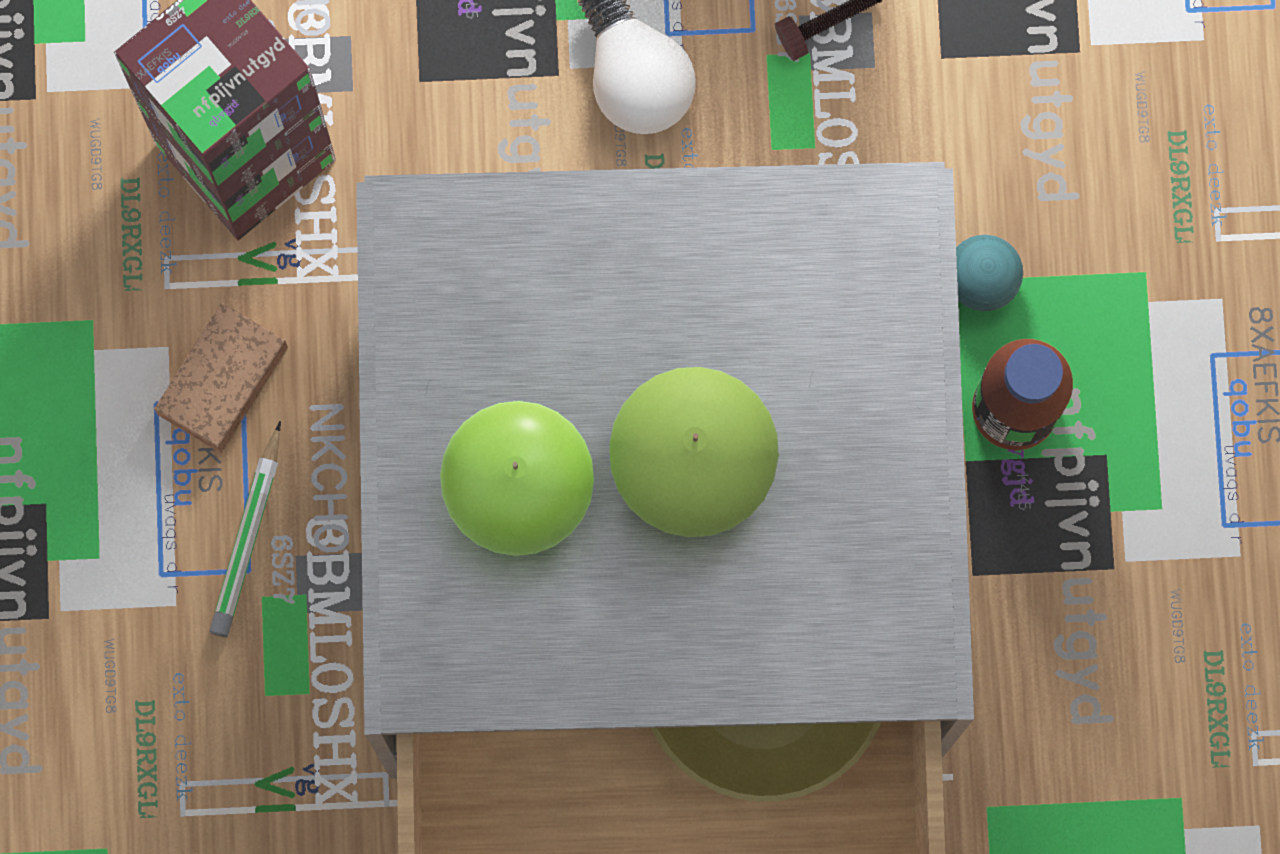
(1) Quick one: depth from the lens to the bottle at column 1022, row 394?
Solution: 232 centimetres
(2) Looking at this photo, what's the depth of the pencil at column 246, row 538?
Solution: 241 centimetres
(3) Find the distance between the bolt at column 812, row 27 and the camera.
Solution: 245 centimetres
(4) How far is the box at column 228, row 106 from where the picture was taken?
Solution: 224 centimetres
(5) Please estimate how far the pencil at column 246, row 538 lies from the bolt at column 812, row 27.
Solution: 43 centimetres
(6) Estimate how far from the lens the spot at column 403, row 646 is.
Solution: 216 centimetres
